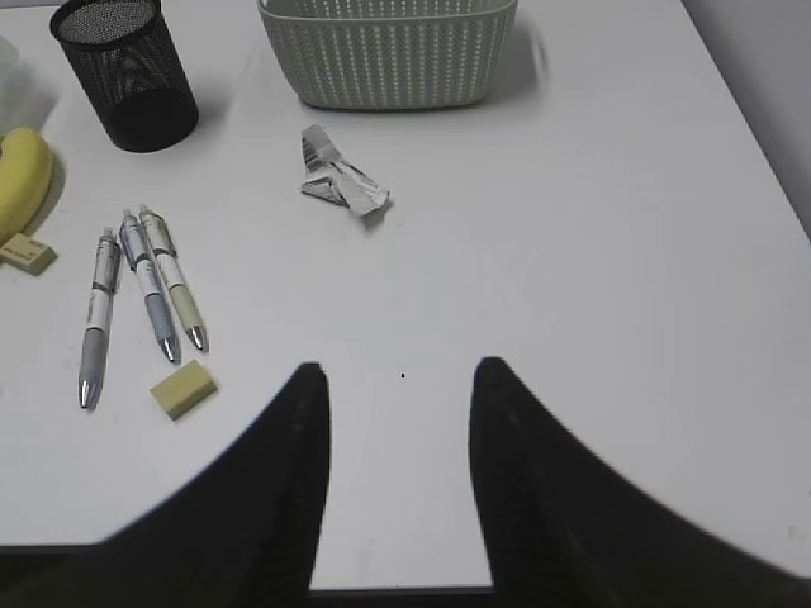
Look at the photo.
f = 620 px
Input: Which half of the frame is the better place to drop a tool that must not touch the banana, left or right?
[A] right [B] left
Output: [A] right
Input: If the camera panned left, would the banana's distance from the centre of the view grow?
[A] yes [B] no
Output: [B] no
